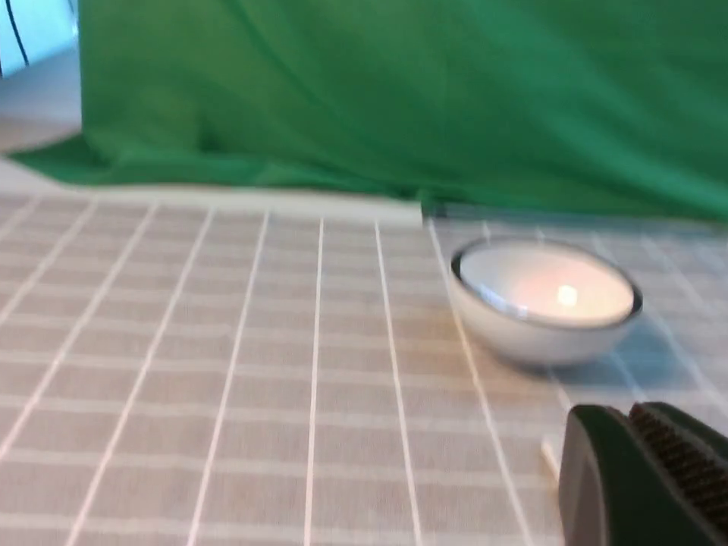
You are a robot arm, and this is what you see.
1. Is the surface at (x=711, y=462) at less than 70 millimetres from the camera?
No
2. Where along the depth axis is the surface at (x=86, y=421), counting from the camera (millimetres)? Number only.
342
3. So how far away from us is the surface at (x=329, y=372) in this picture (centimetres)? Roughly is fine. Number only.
40
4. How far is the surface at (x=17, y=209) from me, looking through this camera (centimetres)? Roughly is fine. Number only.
55
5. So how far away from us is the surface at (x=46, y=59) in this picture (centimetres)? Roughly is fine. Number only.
101
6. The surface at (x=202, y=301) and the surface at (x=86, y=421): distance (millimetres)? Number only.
130
